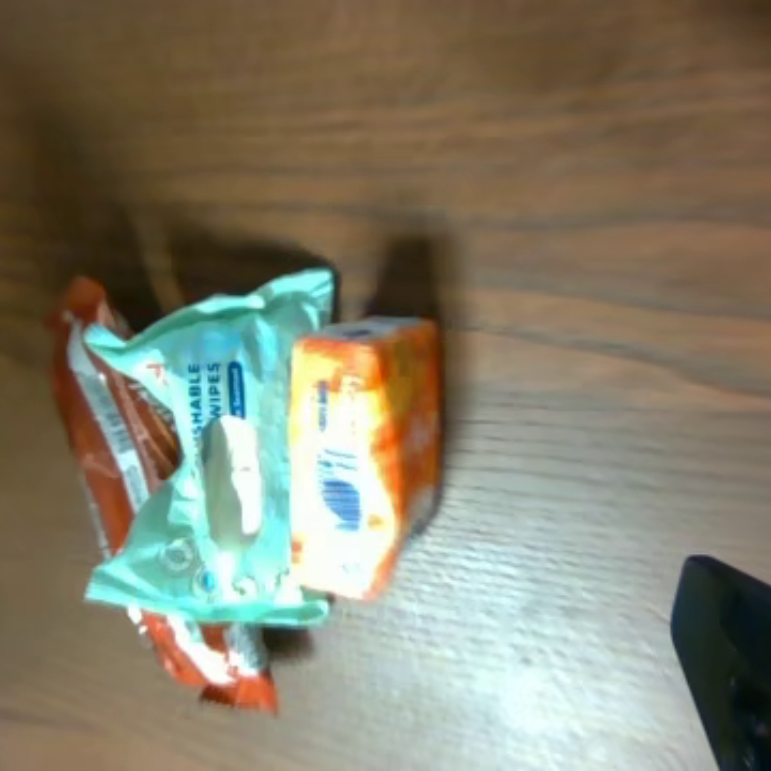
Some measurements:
Q: A sideways reach starts at the teal packet at pixel (195, 568) and ends at the orange pack at pixel (363, 365). Which image direction is that, right or left?
A: right
Q: Turn this picture upside down. Is the orange pack at pixel (363, 365) then on the left or right of the teal packet at pixel (195, 568)?
A: left
